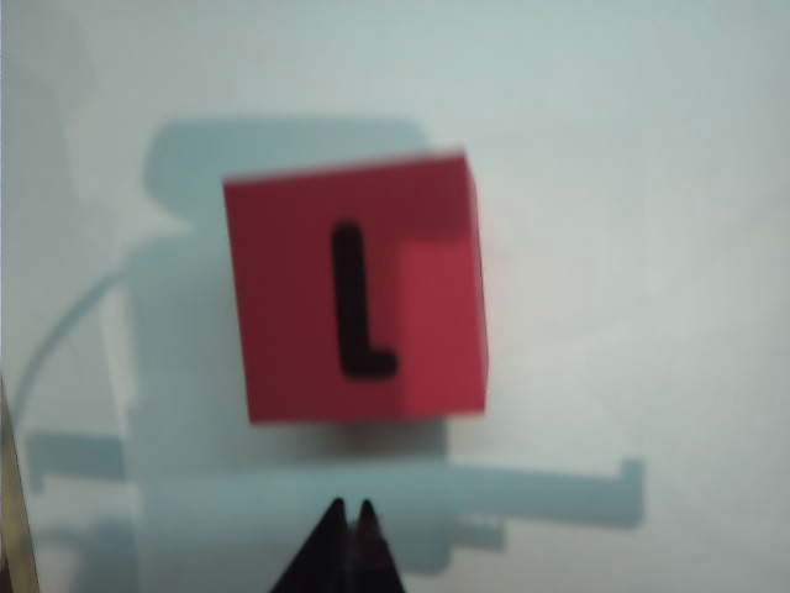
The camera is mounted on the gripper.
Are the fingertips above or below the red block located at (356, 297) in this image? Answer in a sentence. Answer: In the image, the fingertips are below the red block located at (356, 297).
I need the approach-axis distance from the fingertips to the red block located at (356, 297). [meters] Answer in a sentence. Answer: The approach depth from the fingertips to the red block located at (356, 297) is about 0.03 meters.
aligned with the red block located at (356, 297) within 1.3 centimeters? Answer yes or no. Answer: No
